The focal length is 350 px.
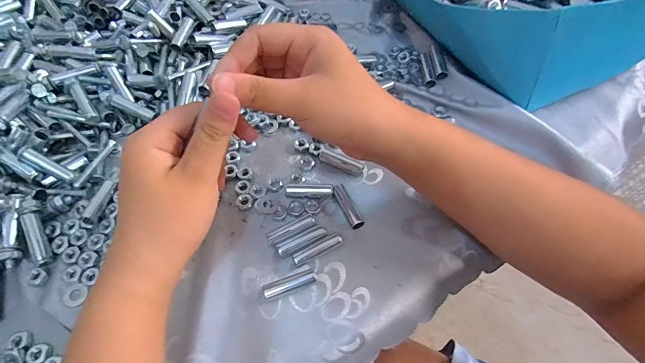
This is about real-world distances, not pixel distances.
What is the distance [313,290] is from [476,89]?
243 mm

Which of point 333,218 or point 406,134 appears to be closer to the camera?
point 406,134

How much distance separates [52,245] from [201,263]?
117 mm

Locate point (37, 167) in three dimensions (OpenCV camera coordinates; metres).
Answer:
(-0.235, -0.012, 0.291)

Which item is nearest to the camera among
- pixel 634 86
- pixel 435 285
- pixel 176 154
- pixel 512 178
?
pixel 176 154

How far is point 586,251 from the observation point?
0.760 feet

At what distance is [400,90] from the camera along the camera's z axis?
351 millimetres

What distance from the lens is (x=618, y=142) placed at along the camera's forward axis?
1.067ft

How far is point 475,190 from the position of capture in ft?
0.763

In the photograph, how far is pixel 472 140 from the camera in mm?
234

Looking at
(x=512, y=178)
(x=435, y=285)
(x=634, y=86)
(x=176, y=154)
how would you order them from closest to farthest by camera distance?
1. (x=176, y=154)
2. (x=512, y=178)
3. (x=435, y=285)
4. (x=634, y=86)

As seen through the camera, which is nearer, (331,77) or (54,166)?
(331,77)

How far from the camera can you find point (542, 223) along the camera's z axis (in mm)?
231

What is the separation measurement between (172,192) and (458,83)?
0.934 ft

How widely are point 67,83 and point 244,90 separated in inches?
8.87

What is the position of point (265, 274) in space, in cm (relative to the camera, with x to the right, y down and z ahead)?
(-4.2, 6.9, 26.3)

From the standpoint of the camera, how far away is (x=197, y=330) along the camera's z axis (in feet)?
0.804

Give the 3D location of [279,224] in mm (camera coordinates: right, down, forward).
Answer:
(-35, 34, 282)

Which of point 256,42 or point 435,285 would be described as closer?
point 256,42

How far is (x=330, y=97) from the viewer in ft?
0.690

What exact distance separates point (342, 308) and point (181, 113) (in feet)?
0.548

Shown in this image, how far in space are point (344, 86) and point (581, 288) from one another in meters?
0.218

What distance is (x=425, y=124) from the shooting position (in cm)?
22.8
